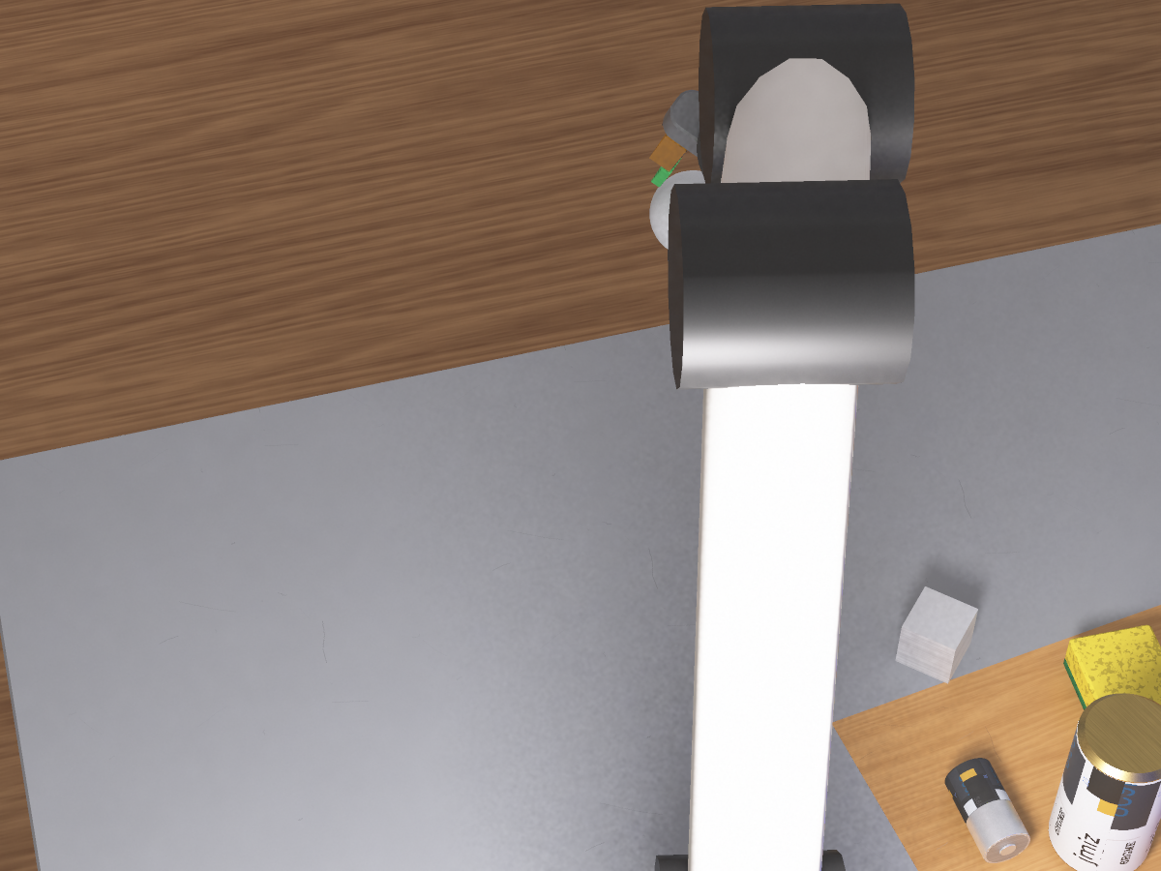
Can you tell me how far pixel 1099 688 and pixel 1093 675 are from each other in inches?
0.42

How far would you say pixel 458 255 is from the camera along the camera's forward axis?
9.116 ft

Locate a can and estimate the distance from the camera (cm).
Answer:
[1110,786], 146.8 cm

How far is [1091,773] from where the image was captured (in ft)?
4.831

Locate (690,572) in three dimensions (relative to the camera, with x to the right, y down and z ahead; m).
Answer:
(0.079, 0.098, 1.710)

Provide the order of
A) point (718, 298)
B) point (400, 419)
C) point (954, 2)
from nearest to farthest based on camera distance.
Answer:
1. point (718, 298)
2. point (400, 419)
3. point (954, 2)

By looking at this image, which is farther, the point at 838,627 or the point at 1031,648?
the point at 1031,648

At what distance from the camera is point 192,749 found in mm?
1608

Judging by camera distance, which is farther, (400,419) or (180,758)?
(400,419)

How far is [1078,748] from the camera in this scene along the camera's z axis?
1479mm

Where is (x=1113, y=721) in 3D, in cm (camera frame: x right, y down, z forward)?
(33.0, 17.7, 148.2)

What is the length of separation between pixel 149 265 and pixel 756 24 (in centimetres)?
167.2

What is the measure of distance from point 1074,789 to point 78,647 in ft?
2.238

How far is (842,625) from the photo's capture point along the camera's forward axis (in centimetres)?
168.0

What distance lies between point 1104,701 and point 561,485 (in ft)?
1.487

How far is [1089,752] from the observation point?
57.83 inches

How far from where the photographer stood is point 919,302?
188.8 cm

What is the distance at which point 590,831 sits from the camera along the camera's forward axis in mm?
1568
